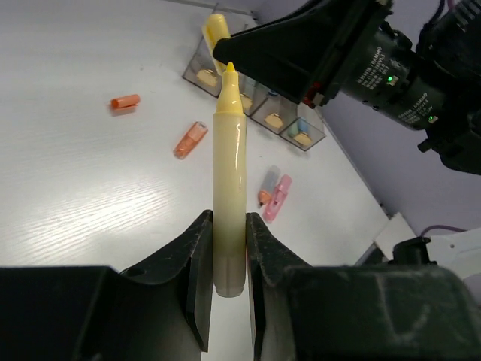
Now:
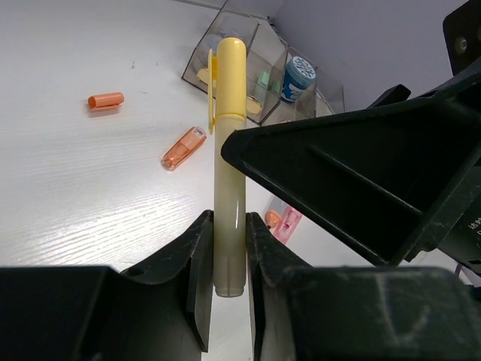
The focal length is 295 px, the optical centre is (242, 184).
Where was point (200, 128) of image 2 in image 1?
[202, 123]
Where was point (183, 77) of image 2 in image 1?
[183, 77]
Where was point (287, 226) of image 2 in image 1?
[276, 203]
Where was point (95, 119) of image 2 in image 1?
[118, 118]
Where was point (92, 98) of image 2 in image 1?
[115, 100]
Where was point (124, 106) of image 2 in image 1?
[140, 105]
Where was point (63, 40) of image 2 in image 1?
[82, 47]
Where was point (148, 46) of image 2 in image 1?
[152, 48]
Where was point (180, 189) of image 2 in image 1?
[191, 175]
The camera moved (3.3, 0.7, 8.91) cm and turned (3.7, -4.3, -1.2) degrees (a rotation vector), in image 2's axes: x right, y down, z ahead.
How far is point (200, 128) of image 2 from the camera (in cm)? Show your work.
Match in image 1: (202, 123)
Lens distortion: small
Corrected for the turn = (202, 123) rotated by (-3.7, 4.3, 1.2) degrees = (226, 142)
Disparity in x = 226 − 200 = 26 px
Pixels from centre = 226 − 242 = -16 px
Depth = (focal length × move right − pixels from centre × move ahead) / disparity = (295 × 3.3 − (-16) × 8.91) / 26 = (973.5 − (-142.56)) / 26 = 1116.06 / 26 = 42.9 cm
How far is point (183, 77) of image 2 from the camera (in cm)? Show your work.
Match in image 1: (183, 77)
Lens distortion: small
Corrected for the turn = (183, 77) rotated by (-3.7, 4.3, 1.2) degrees = (209, 98)
Disparity in x = 209 − 183 = 26 px
Pixels from centre = 209 − 242 = -33 px
Depth = (focal length × move right − pixels from centre × move ahead) / disparity = (295 × 3.3 − (-33) × 8.91) / 26 = (973.5 − (-294.03)) / 26 = 1267.53 / 26 = 48.8 cm
